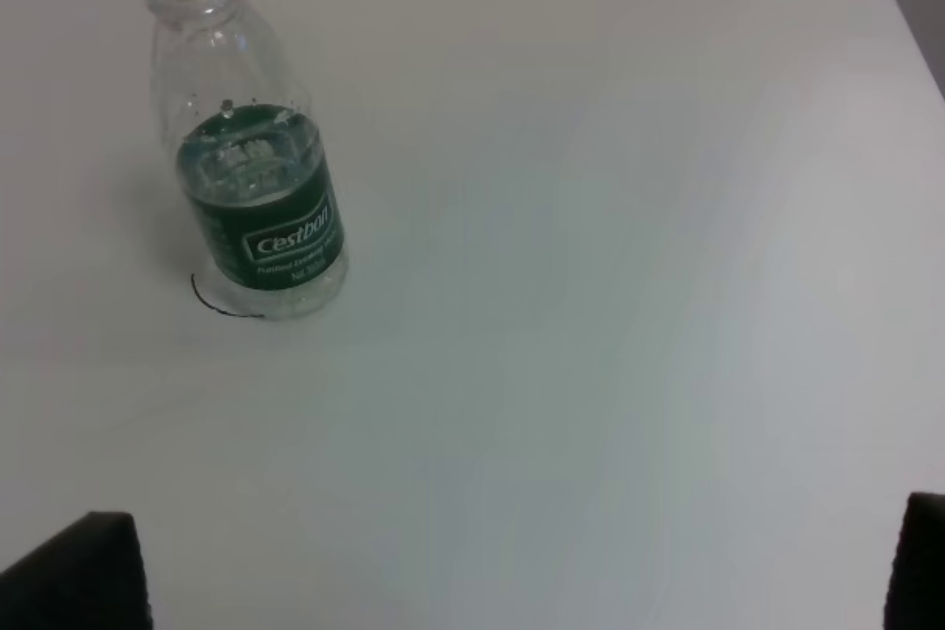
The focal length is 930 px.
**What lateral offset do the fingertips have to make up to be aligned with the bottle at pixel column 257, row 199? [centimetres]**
About 9.8 centimetres to the left.

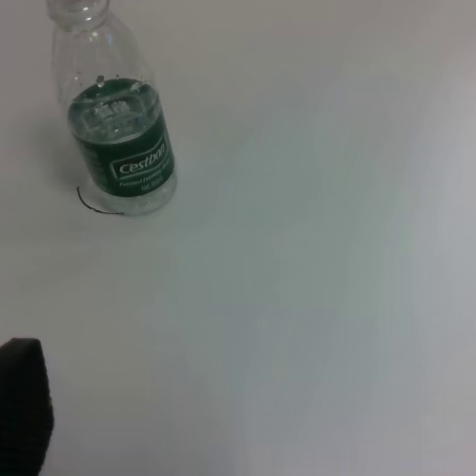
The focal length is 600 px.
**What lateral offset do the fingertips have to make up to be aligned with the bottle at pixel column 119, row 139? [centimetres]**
About 9.8 centimetres to the left.

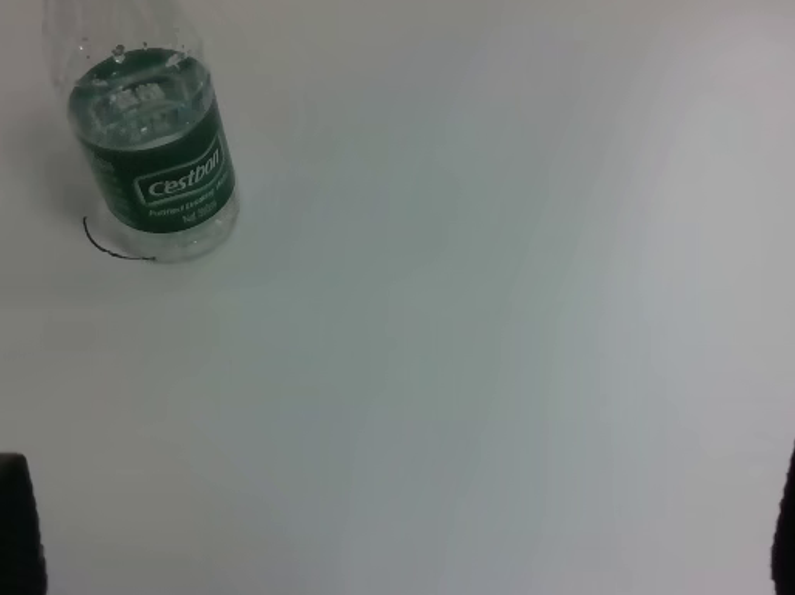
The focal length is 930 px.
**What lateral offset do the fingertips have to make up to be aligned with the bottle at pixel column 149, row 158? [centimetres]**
About 9.9 centimetres to the left.

